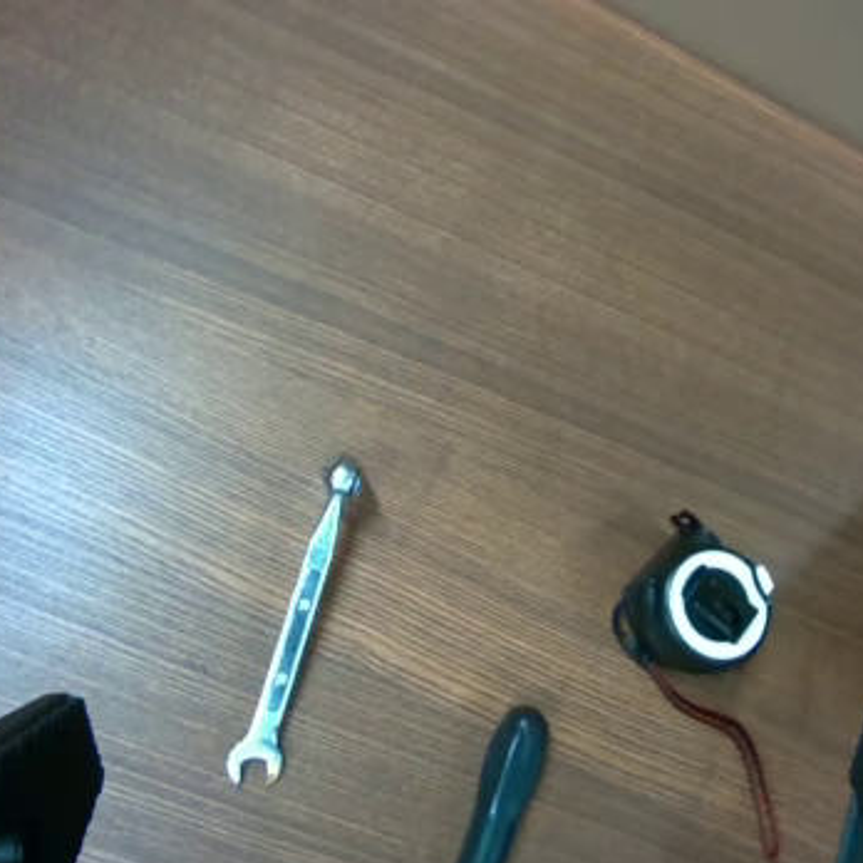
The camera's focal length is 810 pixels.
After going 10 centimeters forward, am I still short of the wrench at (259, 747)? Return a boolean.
true
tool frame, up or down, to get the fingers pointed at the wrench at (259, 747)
down
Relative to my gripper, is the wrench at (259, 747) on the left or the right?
left
